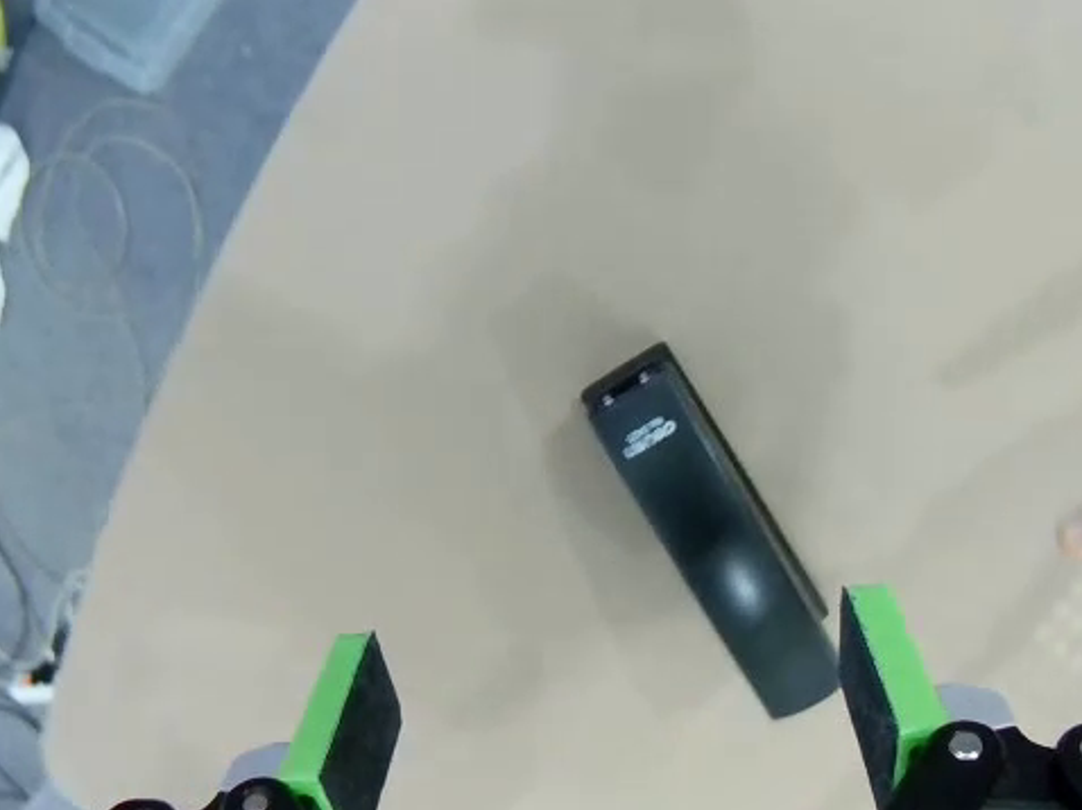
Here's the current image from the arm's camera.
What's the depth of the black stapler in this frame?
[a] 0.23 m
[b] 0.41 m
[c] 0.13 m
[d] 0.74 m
a
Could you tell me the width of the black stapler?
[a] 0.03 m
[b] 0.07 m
a
